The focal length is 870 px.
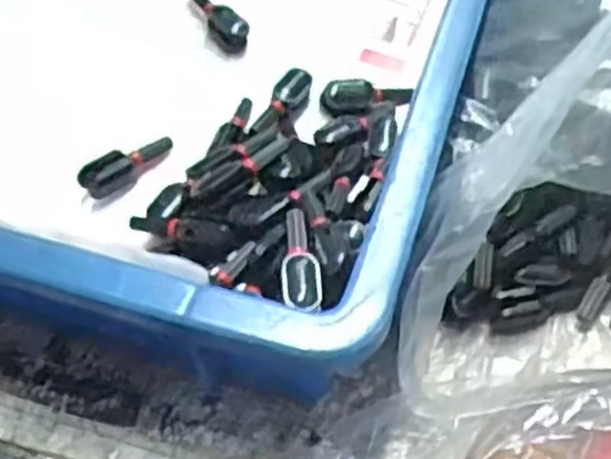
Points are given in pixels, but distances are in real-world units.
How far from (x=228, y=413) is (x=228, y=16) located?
0.612 ft

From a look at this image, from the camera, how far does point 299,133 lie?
376mm

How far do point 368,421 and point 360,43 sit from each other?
188 millimetres

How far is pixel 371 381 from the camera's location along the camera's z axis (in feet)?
1.043

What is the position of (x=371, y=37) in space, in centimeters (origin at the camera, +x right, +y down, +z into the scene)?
(3.1, -9.1, 41.7)

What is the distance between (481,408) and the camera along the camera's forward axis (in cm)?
29.6

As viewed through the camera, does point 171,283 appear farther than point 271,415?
No

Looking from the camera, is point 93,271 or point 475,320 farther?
point 475,320

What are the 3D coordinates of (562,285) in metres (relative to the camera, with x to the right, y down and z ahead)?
(0.098, 0.021, 0.330)

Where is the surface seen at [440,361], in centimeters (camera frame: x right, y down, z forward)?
(5.1, 4.9, 32.4)

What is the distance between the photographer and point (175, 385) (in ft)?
1.037

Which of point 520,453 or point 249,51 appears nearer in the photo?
point 520,453

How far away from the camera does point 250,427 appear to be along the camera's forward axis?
0.309 m

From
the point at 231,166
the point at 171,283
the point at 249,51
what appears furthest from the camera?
the point at 249,51

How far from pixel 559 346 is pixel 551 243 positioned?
0.132 ft

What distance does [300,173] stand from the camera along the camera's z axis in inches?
13.66

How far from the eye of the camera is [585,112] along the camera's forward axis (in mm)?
299

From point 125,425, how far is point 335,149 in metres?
0.138

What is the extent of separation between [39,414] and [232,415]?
6.8cm

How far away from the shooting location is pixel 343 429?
30.6 cm

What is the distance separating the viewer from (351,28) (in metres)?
0.419

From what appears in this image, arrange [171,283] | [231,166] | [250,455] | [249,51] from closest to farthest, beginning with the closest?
[171,283]
[250,455]
[231,166]
[249,51]

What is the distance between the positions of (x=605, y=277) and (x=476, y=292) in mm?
51
